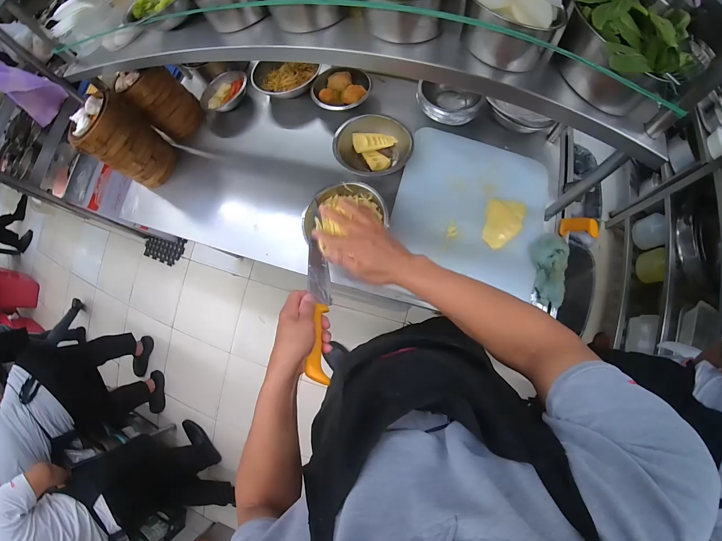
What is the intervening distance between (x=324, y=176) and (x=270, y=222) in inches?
6.57

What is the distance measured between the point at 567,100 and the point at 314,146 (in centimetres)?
59.4

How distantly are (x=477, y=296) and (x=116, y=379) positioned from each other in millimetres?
2033

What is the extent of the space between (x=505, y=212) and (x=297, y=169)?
49.4cm

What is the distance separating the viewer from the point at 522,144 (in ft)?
2.528

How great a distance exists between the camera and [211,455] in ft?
4.595

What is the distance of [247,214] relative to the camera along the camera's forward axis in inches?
30.17

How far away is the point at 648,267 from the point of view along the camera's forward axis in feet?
3.330

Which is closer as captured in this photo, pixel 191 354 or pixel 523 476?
pixel 523 476

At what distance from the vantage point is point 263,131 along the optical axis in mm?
802

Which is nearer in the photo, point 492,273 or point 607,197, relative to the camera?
point 492,273

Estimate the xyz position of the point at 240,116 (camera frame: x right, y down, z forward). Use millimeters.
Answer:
(-341, -435, 818)

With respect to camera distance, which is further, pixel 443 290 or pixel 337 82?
pixel 337 82

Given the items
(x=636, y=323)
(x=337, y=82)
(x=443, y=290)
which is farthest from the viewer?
(x=636, y=323)

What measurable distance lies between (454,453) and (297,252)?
1.851 feet

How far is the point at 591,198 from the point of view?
3.457 ft

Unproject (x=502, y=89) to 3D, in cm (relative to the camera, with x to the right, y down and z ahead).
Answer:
(19.1, -24.3, 36.9)

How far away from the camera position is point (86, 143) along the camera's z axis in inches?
19.78

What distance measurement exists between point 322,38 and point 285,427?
566mm

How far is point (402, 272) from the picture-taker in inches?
19.87

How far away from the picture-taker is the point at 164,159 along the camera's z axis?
761mm

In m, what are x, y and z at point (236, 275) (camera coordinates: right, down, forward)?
(-0.620, 0.026, 1.576)

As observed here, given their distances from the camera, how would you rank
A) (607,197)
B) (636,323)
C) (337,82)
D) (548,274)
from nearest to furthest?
(548,274) → (337,82) → (636,323) → (607,197)
